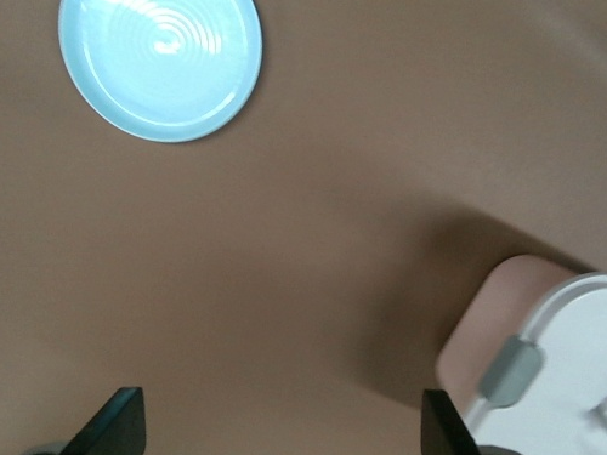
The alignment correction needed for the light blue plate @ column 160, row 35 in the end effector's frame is 5.3 inches left and 9.1 inches up.
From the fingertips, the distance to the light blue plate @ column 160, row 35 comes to 16.0 inches.
